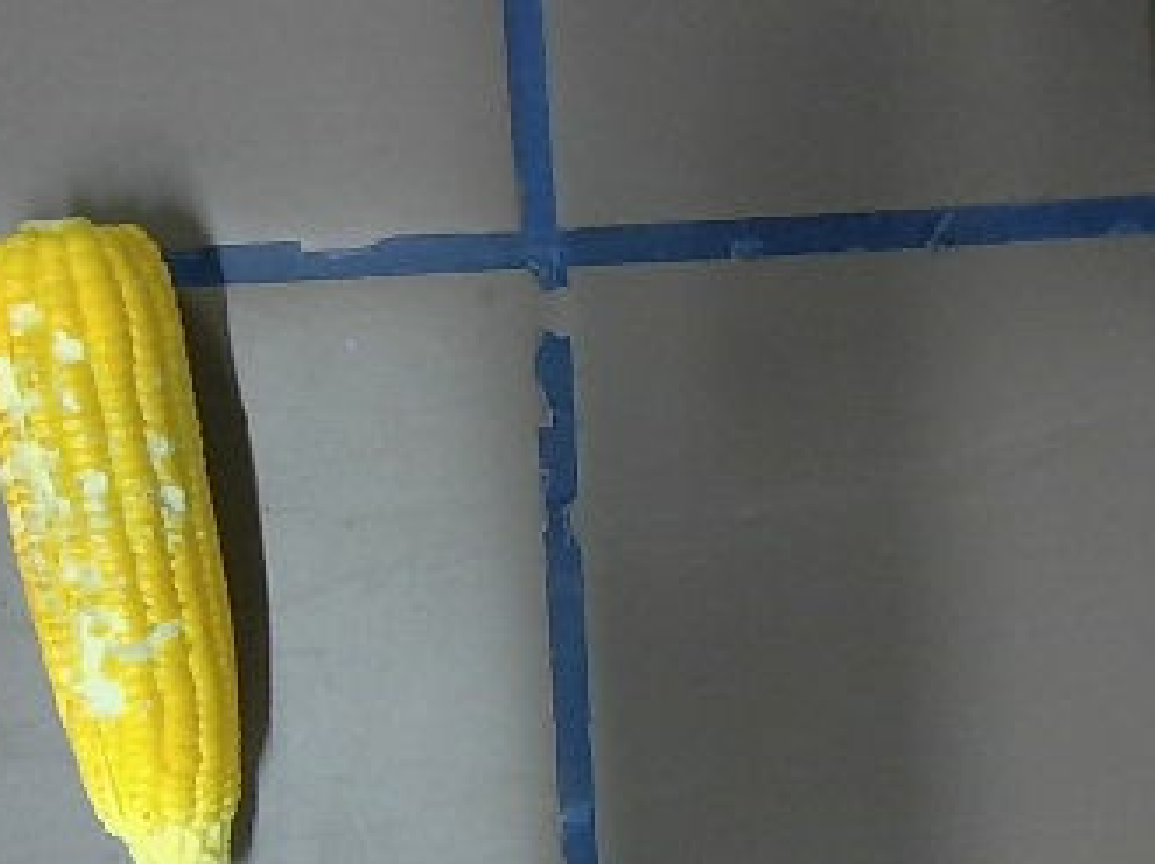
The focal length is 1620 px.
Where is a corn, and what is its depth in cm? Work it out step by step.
Position in the image: (71, 313)
Edges: (27, 590), (217, 557)
Size in pixels = sqrt((217 - 27)^2 + (590 - 557)^2) = 193 px
Actual size: about 4.6 cm
Distance = focal length * actual size / size in pixels = 1620 * 4.6 / 193 = 38.6 cm
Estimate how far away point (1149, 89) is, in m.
0.417
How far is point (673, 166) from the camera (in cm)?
41.8
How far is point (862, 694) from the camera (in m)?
0.449
